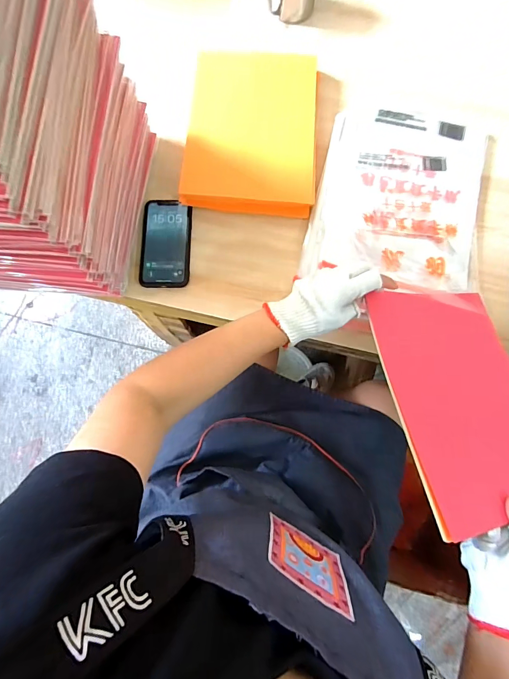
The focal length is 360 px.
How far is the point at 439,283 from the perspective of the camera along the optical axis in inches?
22.21

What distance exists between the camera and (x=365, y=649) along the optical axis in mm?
261

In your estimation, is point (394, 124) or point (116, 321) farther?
point (116, 321)

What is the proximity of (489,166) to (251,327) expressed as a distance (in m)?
0.530

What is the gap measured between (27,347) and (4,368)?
4.33 inches

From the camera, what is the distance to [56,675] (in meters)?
0.148

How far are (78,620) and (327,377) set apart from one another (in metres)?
0.958

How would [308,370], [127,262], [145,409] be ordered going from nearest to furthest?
1. [145,409]
2. [127,262]
3. [308,370]

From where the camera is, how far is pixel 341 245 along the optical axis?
1.847ft

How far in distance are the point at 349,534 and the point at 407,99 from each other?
2.362 ft

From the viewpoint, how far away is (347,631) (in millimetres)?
267

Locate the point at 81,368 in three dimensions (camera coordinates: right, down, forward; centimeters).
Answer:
(-63.6, 10.5, 133.0)

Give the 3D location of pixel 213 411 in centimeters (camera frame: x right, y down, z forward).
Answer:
(-6.7, 11.7, 58.4)

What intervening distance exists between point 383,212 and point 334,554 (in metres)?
0.491

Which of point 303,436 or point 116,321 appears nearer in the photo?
point 303,436

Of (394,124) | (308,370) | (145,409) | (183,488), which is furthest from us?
(308,370)

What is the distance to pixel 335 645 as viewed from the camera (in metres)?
0.251

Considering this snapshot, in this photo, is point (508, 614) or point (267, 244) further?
point (267, 244)

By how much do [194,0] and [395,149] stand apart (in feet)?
1.668

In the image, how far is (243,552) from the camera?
27.1 cm

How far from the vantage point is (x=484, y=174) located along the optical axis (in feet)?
2.007

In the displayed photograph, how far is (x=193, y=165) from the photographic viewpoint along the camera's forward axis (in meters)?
0.587

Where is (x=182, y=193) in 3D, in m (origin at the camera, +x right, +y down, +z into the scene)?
(-0.116, -0.236, 0.583)
